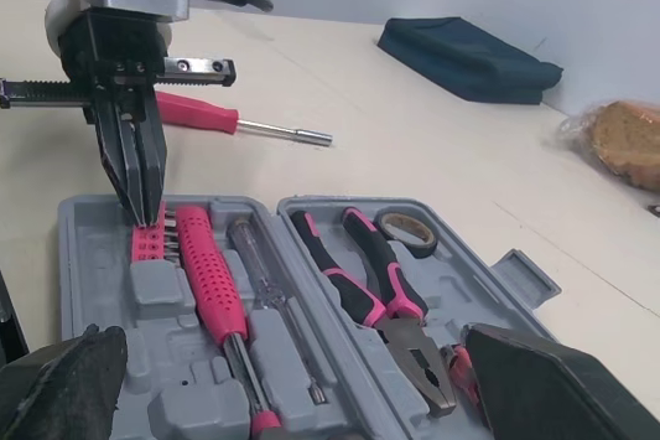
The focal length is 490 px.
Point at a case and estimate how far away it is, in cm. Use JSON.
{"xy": [180, 393], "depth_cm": 20.2}
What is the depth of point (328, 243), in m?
0.317
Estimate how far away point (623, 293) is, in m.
0.385
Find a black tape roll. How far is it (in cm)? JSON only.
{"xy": [400, 227], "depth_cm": 35.6}
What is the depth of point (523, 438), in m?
0.078
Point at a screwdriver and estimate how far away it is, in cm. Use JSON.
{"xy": [187, 112], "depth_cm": 41.7}
